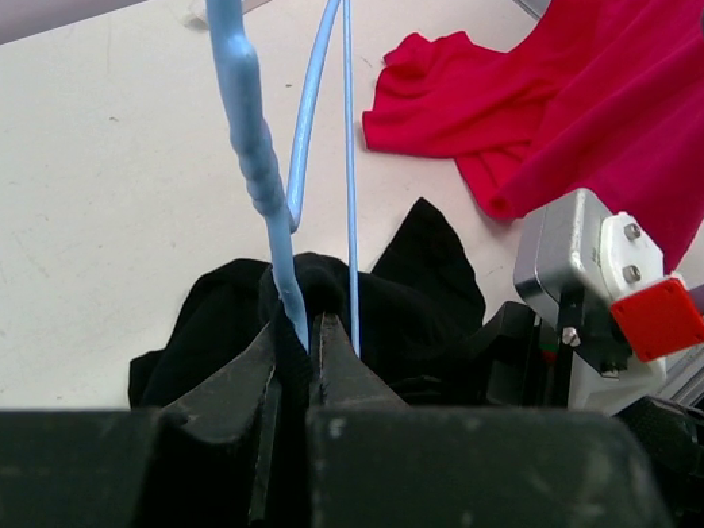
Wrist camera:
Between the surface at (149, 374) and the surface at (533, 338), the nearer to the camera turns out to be the surface at (533, 338).
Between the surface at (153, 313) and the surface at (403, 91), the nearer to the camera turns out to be the surface at (153, 313).
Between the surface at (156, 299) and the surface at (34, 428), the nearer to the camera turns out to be the surface at (34, 428).
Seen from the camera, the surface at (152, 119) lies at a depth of 59 centimeters.
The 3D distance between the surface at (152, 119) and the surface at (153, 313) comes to 24 centimeters.
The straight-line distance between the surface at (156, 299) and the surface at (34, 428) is 48 centimeters.
